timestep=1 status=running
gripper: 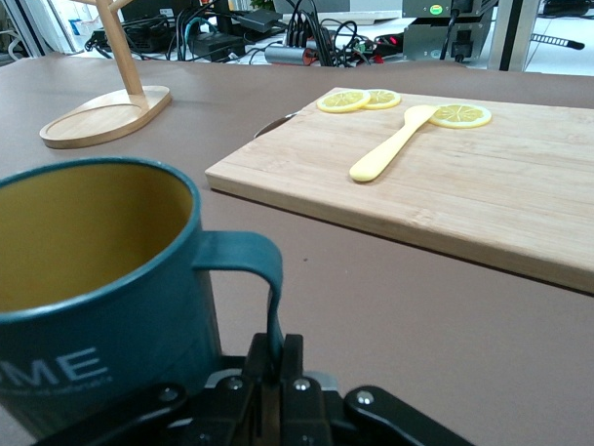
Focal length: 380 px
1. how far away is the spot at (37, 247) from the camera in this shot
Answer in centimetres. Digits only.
13.3
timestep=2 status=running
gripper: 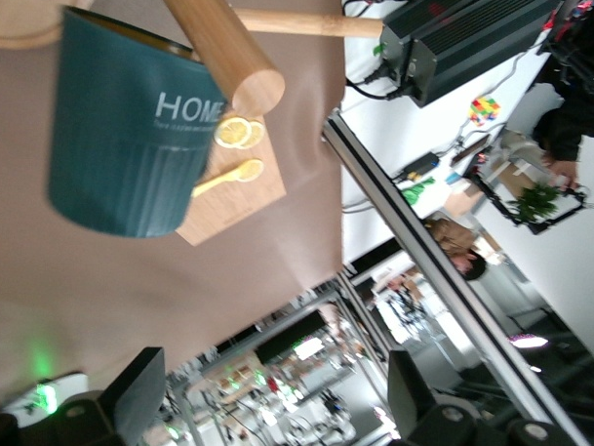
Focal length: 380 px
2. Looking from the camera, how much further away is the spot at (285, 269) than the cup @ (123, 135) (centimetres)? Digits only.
121.5
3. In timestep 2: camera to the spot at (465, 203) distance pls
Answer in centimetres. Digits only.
172.2
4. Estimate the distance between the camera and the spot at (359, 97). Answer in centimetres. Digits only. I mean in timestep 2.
74.6
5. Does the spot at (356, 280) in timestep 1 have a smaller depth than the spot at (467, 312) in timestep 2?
Yes.
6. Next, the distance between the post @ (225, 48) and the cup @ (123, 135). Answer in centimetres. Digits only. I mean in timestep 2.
6.3
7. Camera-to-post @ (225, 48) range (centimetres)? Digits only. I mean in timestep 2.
15.1
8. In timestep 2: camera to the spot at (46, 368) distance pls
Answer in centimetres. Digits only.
99.6
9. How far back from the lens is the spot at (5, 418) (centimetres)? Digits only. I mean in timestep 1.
17.2
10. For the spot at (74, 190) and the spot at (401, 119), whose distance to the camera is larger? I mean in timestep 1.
spot at (401, 119)
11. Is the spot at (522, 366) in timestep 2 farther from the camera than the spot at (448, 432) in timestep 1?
Yes.
